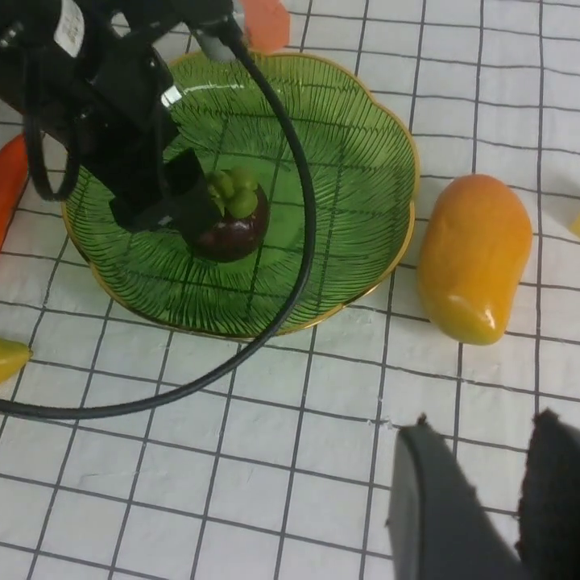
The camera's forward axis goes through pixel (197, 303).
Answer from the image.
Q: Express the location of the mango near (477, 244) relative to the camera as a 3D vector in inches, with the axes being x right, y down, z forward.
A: (6.8, -1.4, 17.9)
